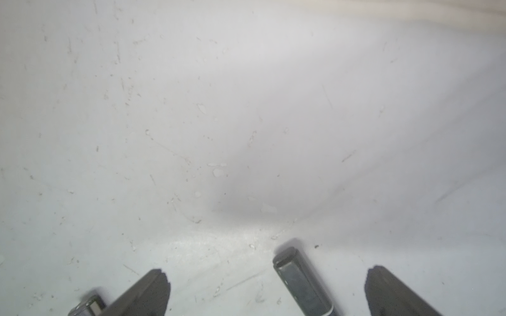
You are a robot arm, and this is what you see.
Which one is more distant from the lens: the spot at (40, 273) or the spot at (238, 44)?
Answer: The spot at (40, 273)
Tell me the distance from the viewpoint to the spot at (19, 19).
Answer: ~13.2 centimetres
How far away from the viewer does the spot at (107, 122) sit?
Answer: ~13.3 centimetres
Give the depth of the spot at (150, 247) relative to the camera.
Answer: ~14.0 centimetres
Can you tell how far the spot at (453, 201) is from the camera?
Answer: ~11.1 centimetres
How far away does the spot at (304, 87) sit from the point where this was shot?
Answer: ~11.4 centimetres
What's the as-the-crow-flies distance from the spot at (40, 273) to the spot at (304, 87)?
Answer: ~21.0 centimetres
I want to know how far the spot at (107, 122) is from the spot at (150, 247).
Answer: ~7.7 centimetres
